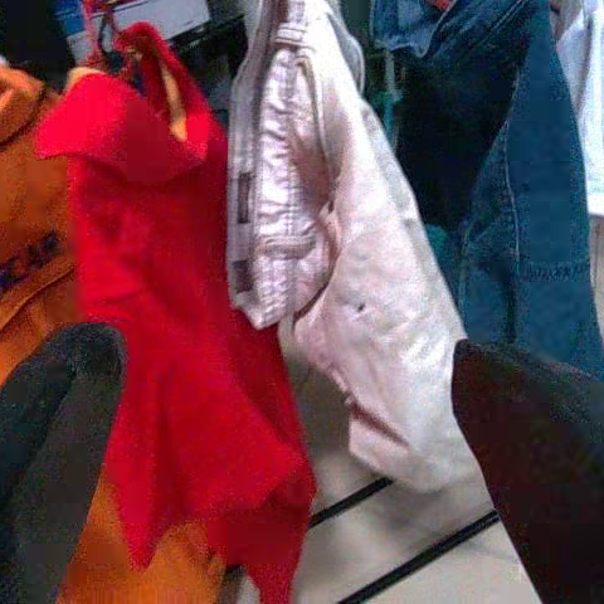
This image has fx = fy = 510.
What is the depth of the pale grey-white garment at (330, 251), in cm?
42.7
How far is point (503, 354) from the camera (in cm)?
8.7
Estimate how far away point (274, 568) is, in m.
0.73
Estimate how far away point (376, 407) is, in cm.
39.3
